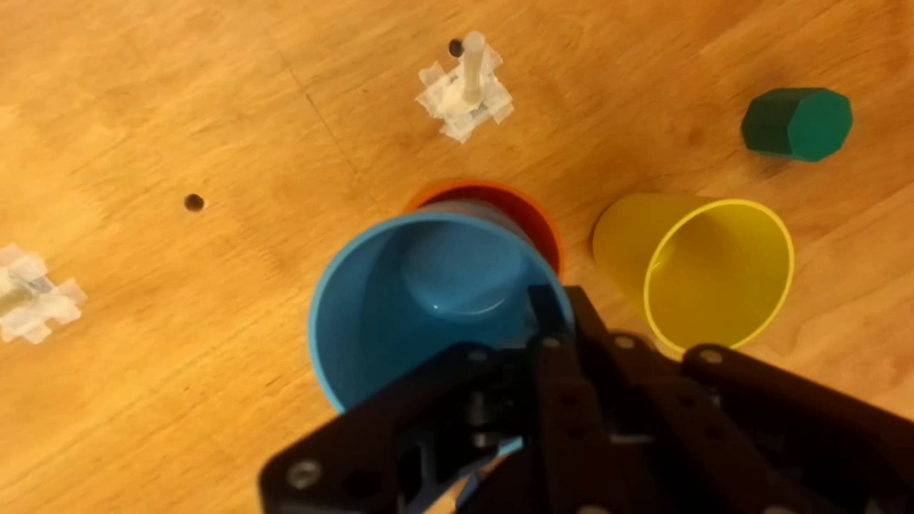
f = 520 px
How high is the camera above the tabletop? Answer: Approximately 29.6 cm.
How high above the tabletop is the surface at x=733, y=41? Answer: Approximately 0.0 cm.
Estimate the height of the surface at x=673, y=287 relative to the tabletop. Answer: Approximately 2.5 cm.
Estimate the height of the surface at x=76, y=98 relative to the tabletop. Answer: Approximately 0.0 cm.
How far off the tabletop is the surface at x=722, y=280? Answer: Approximately 4.8 cm.
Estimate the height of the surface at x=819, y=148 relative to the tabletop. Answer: Approximately 3.8 cm.
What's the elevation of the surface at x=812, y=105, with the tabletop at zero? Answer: Approximately 4.0 cm.
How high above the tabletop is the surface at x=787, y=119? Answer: Approximately 3.5 cm.
